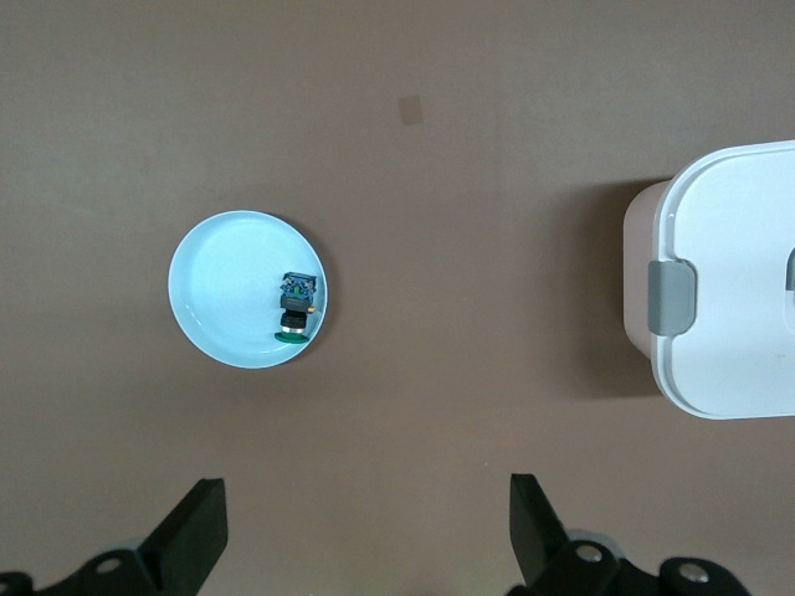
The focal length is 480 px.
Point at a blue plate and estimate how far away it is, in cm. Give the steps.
Location: (224, 286)
Edge pixels: (168, 289), (327, 289)
Apparent size = 327 − 168 = 159 px
True size ≈ 18.7 cm
Distance = focal length × true size ÷ apparent size = 480 × 18.7 ÷ 159 = 56.5 cm
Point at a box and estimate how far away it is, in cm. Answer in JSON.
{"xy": [732, 286], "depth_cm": 40.0}
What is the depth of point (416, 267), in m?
0.562
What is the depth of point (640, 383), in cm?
58.1
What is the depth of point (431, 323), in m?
0.575
